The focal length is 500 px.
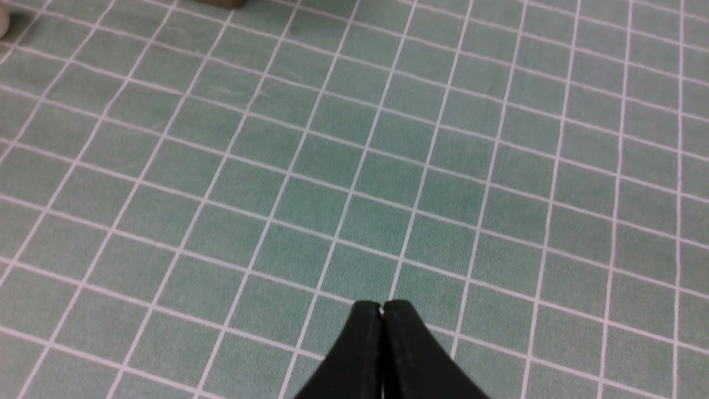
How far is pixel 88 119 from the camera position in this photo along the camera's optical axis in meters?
0.374

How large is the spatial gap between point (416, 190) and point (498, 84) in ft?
0.413

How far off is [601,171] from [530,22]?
0.509 ft

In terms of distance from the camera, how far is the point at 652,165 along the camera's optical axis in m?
0.399

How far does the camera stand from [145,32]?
0.412 m

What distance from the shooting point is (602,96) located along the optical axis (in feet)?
1.392

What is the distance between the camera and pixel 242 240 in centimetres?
34.5

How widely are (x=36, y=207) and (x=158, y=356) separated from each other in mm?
137

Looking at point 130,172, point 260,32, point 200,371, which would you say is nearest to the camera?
point 200,371

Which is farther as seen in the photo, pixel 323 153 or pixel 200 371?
pixel 323 153

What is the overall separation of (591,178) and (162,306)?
32.3cm

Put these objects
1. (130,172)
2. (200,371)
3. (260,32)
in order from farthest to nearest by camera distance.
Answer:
(260,32) → (130,172) → (200,371)

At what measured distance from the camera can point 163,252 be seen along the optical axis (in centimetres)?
33.7

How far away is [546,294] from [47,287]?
0.328m

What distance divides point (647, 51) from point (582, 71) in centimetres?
7.1

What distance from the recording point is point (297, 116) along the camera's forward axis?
0.391m

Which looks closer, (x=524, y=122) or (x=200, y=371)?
(x=200, y=371)

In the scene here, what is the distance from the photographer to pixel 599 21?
0.461 m

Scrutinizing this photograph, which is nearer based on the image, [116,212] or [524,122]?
[116,212]

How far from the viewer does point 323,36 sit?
0.426 metres

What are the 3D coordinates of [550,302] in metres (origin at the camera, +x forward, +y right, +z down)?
(0.344, 0.126, 0.064)

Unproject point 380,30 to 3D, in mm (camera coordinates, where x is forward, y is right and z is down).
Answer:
(435, 13, -154)

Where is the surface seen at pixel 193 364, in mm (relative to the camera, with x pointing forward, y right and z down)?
(309, -106, 96)
